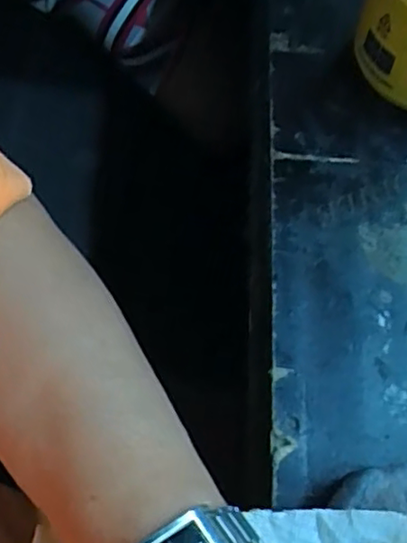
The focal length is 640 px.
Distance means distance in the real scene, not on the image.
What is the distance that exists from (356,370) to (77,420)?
16.0 centimetres

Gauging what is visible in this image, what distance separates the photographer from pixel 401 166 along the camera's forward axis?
1.243ft

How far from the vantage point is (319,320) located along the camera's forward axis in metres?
0.332

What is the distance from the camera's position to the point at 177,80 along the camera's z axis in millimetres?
665

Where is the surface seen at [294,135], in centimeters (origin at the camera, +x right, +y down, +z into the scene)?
(5.3, -7.8, 38.3)

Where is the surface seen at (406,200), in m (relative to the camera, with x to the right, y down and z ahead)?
(0.116, -0.040, 0.370)

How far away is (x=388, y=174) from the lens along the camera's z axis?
0.376 metres

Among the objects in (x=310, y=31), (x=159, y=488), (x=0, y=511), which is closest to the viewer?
(x=159, y=488)

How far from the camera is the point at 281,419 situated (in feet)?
1.006

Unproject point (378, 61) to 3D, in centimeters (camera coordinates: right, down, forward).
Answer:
(9.9, -11.7, 37.3)

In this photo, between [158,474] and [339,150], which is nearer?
[158,474]

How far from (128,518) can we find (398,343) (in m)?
0.188

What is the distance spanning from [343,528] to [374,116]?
9.88 inches

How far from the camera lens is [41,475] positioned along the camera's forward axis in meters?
0.226

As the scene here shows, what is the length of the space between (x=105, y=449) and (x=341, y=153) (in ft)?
0.789

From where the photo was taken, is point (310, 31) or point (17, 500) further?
point (310, 31)

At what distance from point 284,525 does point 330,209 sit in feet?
0.607

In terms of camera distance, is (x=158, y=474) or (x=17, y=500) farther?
(x=17, y=500)

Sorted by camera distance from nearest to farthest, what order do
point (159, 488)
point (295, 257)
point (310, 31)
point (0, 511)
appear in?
point (159, 488) < point (0, 511) < point (295, 257) < point (310, 31)

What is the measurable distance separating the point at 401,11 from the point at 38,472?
0.938 feet

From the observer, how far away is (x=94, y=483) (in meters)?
0.204

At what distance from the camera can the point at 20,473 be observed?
23.6cm

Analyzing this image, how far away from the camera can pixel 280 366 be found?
1.045 ft
